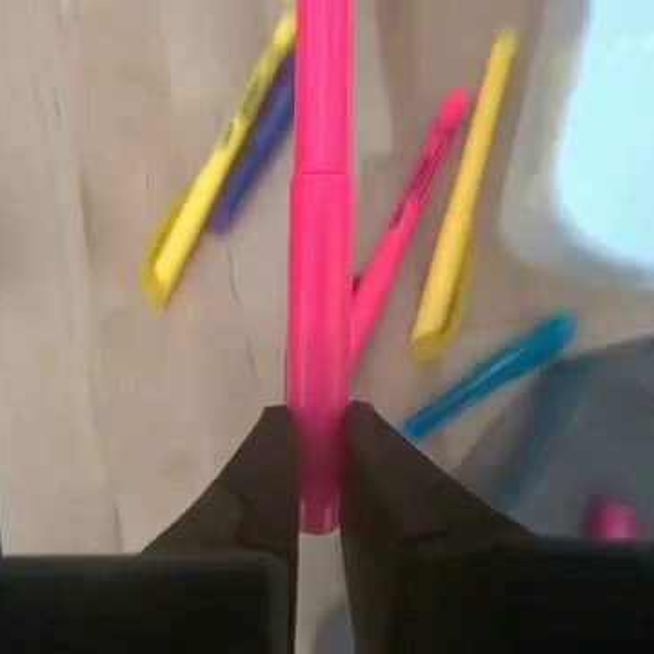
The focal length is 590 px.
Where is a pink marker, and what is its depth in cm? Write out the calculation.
Position in the image: (324, 73)
Edge pixels: (289, 265), (350, 267)
Span in pixels = √((350 − 289)² + (267 − 265)²) = 61 px
Actual span ≈ 1.1 cm
Distance from the camera = focal length × actual span ÷ span in pixels = 590 × 1.1 ÷ 61 = 10.6 cm
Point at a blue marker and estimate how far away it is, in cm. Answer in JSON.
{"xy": [542, 342], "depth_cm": 23.1}
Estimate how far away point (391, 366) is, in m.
0.245
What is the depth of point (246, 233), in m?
0.254
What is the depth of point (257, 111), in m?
0.251
